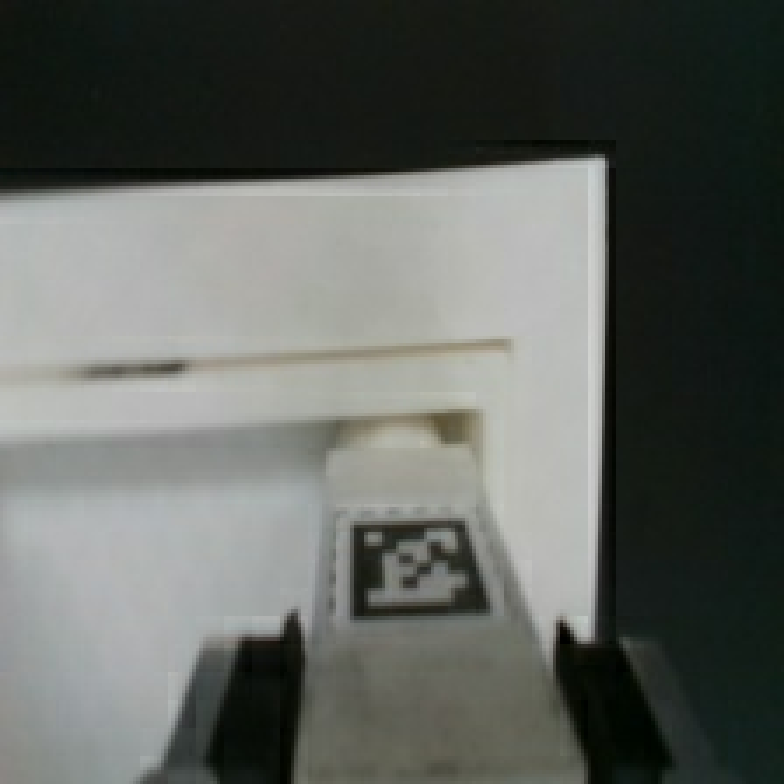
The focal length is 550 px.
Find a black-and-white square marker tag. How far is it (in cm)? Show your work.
Pixel: (432, 568)
Endpoints: (355, 570), (477, 570)
Apparent size = 477 − 355 = 122 px
Real size ≈ 1.8 cm
Depth = focal length × real size ÷ apparent size = 550 × 1.8 ÷ 122 = 8.1 cm
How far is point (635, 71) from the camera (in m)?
0.143
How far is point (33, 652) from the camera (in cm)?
14.5
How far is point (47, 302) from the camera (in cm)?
11.1
